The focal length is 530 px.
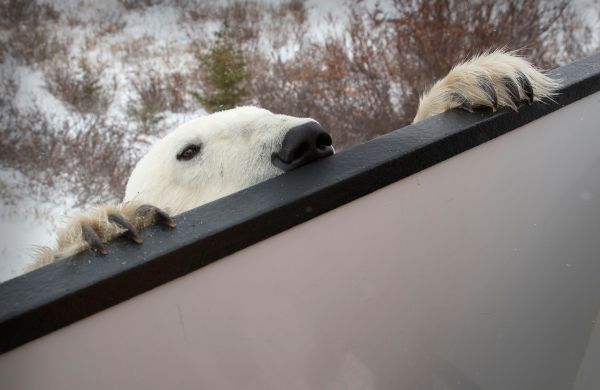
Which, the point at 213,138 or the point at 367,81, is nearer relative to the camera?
the point at 213,138

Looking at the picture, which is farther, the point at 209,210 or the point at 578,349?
the point at 578,349

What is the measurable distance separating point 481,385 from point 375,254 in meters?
0.78

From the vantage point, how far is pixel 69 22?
9.32m

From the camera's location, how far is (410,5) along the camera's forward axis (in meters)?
6.17

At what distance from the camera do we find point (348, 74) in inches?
268

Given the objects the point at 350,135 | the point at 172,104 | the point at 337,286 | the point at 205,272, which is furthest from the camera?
the point at 172,104

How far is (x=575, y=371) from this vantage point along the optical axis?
191cm

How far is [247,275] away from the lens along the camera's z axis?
108cm

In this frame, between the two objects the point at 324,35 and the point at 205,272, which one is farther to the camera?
the point at 324,35

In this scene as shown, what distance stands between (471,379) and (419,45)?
488cm

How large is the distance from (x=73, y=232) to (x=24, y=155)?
17.8ft

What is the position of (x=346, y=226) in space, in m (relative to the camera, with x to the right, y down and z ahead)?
(0.11, 0.07, 1.20)

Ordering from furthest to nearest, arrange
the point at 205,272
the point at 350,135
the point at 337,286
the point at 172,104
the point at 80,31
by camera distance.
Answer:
the point at 80,31
the point at 172,104
the point at 350,135
the point at 337,286
the point at 205,272

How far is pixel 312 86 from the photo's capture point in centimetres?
674

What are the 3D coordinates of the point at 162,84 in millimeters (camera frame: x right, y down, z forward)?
(-2164, -1739, 8305)

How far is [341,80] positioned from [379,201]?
18.9ft

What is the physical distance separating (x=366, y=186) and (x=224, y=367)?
0.50 meters

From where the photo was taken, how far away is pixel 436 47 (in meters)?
5.73

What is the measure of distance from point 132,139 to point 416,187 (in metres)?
6.18

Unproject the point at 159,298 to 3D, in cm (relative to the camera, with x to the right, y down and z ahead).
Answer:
(-26, 19, 97)

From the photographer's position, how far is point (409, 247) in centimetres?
135

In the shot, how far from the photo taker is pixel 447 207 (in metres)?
1.39
